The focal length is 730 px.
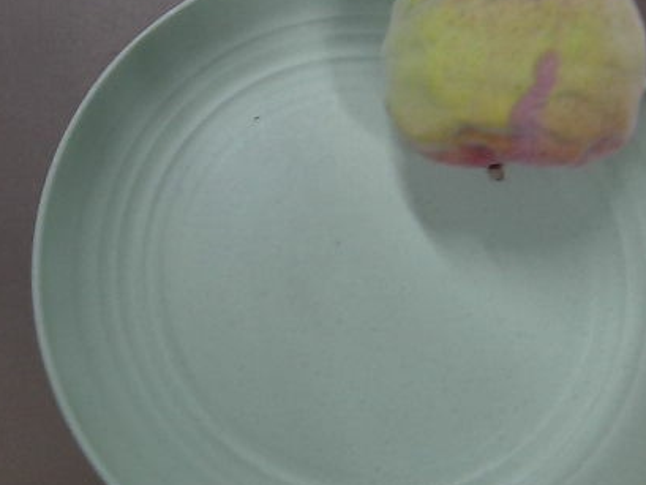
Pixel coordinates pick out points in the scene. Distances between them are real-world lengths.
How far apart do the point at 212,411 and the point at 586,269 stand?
14.2cm

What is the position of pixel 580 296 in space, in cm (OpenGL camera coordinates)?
(9.0, -1.9, -26.6)

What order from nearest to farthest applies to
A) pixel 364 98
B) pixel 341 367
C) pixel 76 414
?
pixel 76 414, pixel 341 367, pixel 364 98

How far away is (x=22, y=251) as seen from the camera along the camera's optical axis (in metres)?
0.277

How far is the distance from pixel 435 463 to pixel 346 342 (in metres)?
0.050

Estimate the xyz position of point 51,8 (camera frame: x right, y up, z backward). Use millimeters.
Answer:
(-116, 100, -297)

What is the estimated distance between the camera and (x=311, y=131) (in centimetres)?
28.3

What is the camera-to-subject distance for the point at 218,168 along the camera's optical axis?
0.279 meters

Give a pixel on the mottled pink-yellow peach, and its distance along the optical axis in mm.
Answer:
(514, 57), 209 mm

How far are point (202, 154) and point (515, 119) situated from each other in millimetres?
121

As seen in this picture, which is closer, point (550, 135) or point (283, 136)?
point (550, 135)

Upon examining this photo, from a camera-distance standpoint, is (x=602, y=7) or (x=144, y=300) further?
(x=144, y=300)

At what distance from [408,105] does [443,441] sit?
0.115 meters

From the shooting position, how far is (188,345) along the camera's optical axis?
266 millimetres

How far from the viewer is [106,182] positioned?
269mm

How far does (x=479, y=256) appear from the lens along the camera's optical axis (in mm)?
272

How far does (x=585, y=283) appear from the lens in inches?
10.48

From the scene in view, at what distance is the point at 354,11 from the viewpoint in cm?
28.3
